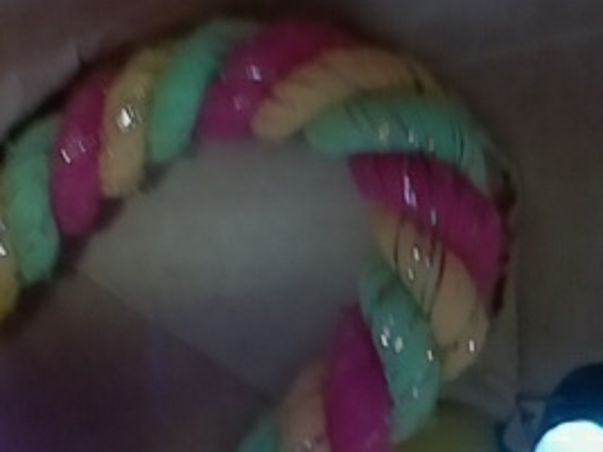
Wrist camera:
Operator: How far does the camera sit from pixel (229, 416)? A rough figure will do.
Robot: 5 in
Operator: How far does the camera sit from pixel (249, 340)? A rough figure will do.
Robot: 5 in
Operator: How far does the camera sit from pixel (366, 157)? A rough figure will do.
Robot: 4 in
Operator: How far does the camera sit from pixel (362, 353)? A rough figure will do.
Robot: 4 in
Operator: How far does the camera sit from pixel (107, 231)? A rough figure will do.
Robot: 5 in
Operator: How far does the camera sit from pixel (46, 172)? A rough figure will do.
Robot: 5 in
